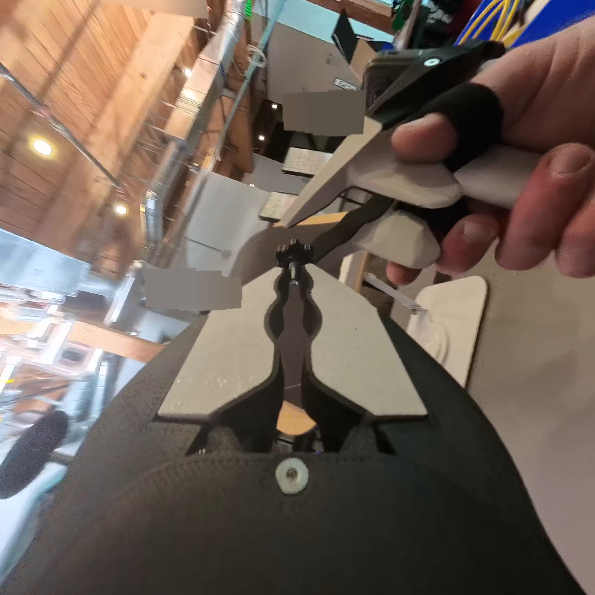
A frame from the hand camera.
* **the small black knob at x=292, y=252 range from camera (metres):** 0.14
* **the point at x=551, y=73 z distance from camera (metres):** 0.11
* **farther object (the point at x=530, y=255 | the point at x=130, y=296):** point at x=130, y=296
* **Euclidean distance the point at x=130, y=296 to the small black knob at x=292, y=252 (metres):** 3.28
* **distance from the point at x=58, y=404 to the point at x=551, y=73 (metres):** 4.17
* **more distant of the point at x=294, y=378 / the point at x=80, y=426:** point at x=80, y=426
* **the point at x=58, y=404 range from camera (metres):** 2.97
* **depth reading for the point at x=62, y=233 (metres):** 2.62
